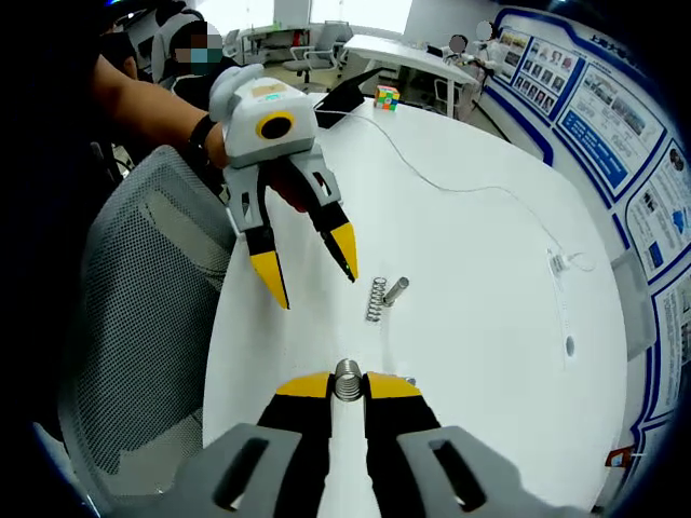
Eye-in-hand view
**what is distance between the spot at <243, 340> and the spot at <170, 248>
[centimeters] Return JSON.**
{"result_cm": 13.5}

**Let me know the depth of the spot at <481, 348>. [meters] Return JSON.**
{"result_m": 0.250}

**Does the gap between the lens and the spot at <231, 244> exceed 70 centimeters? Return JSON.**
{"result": false}

